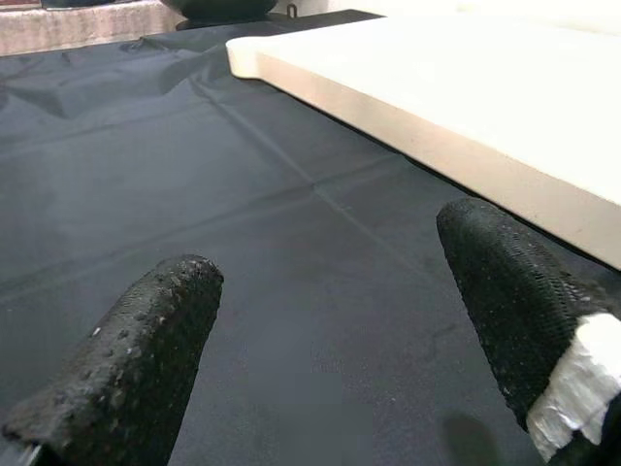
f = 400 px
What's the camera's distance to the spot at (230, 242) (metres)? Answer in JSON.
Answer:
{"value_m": 0.235}
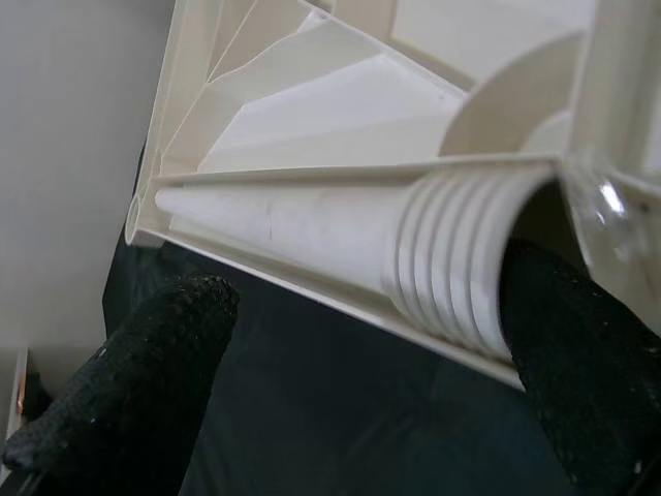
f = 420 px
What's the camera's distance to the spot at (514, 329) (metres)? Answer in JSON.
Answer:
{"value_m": 0.080}
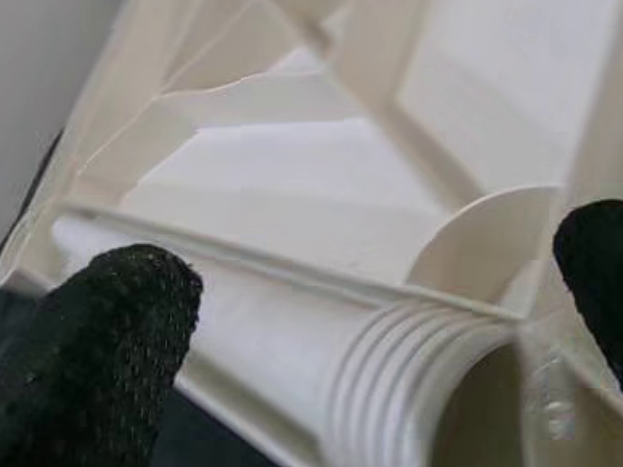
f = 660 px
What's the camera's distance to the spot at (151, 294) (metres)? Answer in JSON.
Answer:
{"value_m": 0.088}
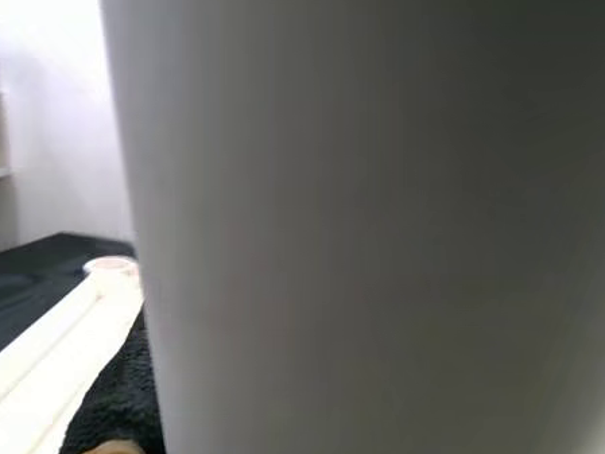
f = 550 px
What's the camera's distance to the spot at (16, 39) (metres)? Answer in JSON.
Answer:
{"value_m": 0.822}
